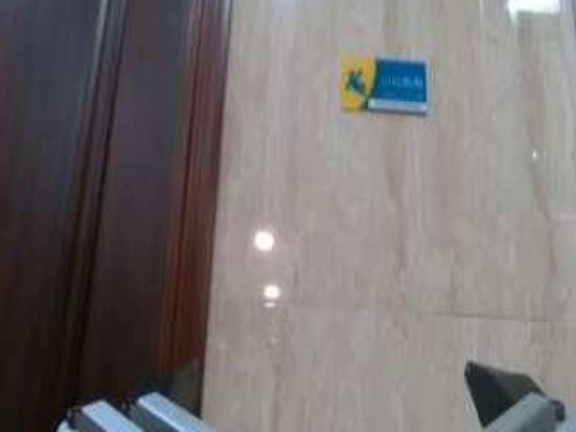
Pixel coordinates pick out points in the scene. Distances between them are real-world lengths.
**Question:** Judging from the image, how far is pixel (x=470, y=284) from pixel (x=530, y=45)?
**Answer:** 280 mm

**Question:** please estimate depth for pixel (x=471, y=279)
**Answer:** 655 mm

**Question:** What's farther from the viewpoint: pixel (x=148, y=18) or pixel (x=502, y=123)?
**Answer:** Pixel (x=148, y=18)

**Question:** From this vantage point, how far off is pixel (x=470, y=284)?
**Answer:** 653 mm

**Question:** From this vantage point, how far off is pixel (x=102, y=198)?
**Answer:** 786 mm

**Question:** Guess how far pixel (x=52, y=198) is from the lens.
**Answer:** 787 mm

